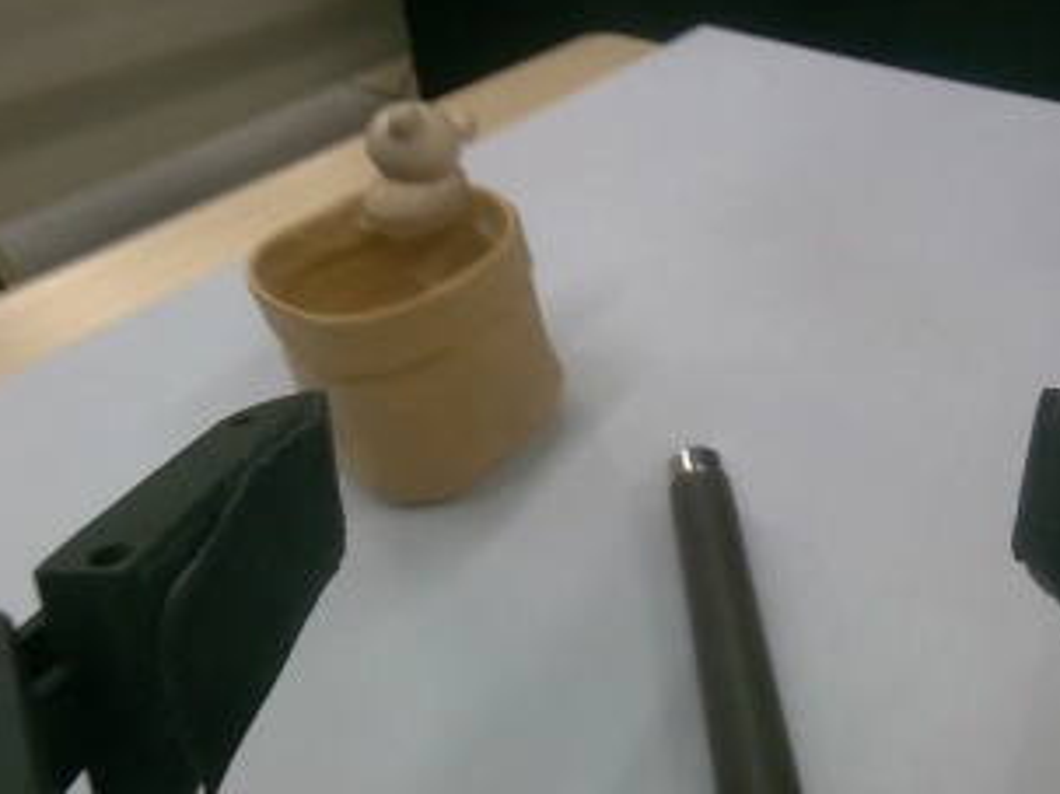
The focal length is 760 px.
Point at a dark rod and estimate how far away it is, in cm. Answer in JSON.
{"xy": [750, 750], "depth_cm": 16.8}
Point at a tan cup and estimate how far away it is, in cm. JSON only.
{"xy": [404, 320], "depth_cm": 19.0}
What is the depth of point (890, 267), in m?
0.332
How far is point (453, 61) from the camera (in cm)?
135.9
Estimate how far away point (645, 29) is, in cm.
121.0
